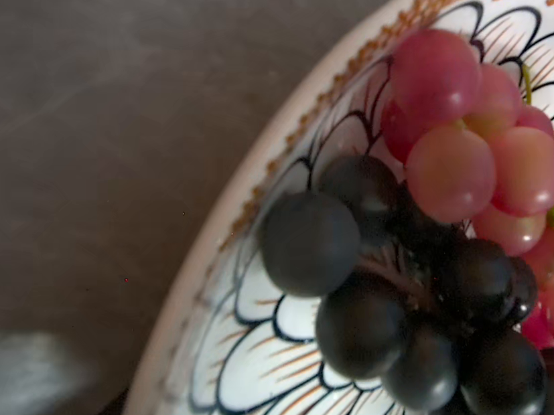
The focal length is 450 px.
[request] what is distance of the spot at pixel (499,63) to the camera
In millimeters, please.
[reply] roughly 114 mm
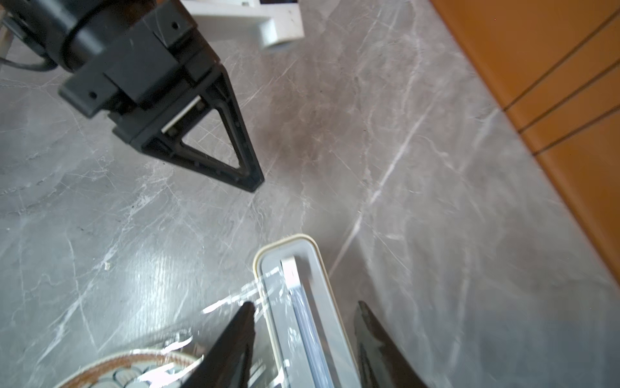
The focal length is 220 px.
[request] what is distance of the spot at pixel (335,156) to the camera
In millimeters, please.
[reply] roughly 276 mm
